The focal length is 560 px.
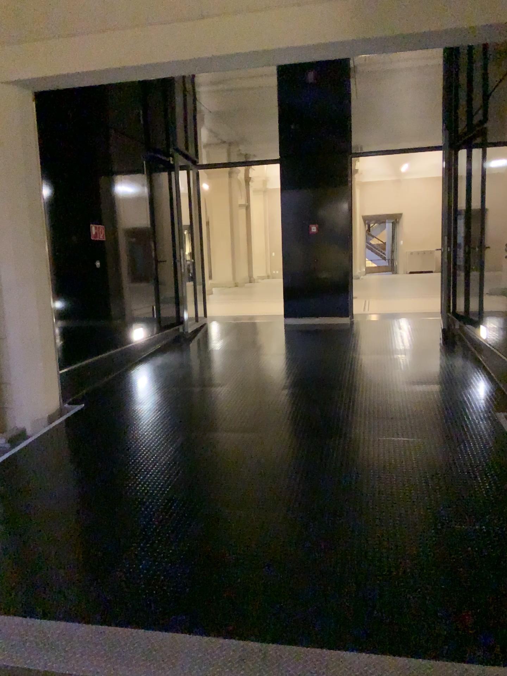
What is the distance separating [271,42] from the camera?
162 inches

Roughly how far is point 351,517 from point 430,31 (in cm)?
328

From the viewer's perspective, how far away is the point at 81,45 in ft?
14.1

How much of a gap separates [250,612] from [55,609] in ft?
2.78

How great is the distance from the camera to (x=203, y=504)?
3.22 metres

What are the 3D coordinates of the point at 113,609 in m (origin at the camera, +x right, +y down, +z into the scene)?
(-0.59, 1.18, 2.37)

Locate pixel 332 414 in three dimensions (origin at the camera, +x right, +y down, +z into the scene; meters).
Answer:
(0.64, 0.67, 4.51)

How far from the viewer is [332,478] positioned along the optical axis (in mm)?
3473

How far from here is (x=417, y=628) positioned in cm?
216

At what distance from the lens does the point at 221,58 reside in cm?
424

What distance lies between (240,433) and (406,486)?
138 centimetres

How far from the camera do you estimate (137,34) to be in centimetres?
429

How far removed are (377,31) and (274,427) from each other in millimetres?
2962

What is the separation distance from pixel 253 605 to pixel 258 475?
126 centimetres

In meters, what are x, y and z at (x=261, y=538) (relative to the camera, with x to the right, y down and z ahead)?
(0.05, 1.06, 2.85)

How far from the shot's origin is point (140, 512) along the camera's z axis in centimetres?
316

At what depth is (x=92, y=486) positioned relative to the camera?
352cm
